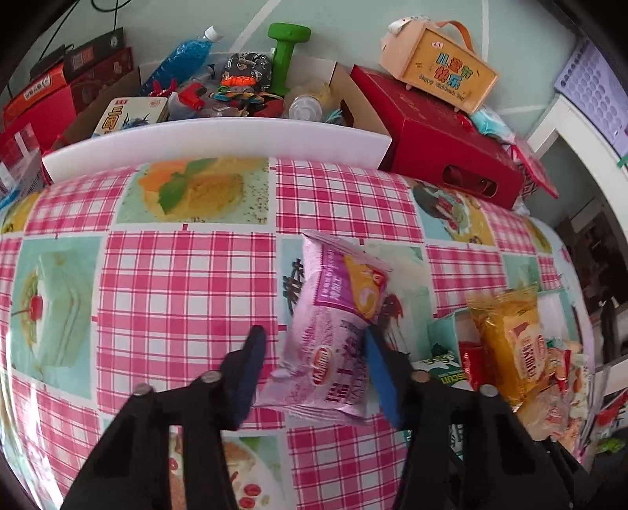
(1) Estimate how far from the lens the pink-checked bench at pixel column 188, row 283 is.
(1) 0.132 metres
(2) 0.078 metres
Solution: 1
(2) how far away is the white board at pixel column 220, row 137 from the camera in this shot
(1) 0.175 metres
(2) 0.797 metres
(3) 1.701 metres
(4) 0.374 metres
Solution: 1
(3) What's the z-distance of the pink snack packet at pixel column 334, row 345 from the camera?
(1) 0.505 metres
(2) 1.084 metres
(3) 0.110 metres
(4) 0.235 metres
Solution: 3
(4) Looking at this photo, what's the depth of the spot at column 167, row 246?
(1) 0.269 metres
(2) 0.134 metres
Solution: 2
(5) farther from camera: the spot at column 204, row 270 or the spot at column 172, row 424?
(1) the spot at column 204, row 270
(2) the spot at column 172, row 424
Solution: 1
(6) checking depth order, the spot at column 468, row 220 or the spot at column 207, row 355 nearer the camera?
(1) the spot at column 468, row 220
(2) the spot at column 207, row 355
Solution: 2
